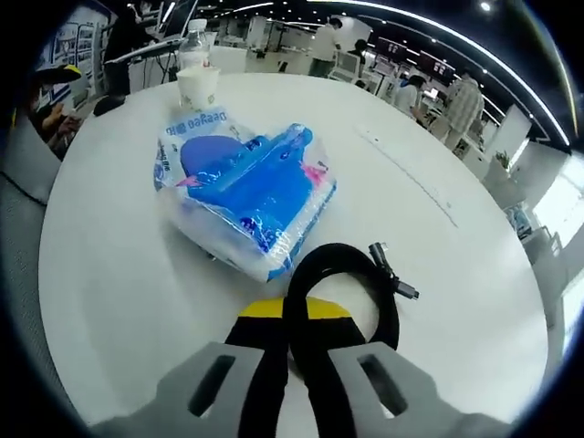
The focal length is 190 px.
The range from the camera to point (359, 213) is 20.3 cm.
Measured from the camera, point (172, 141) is 19.2 cm away.
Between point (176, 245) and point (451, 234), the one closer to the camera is point (176, 245).
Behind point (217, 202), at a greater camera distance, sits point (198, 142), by 9.9 cm.
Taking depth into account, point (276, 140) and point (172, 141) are 15.1 cm apart.
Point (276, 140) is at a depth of 14.2 cm.
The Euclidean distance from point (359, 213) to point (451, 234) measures 18.1 cm.
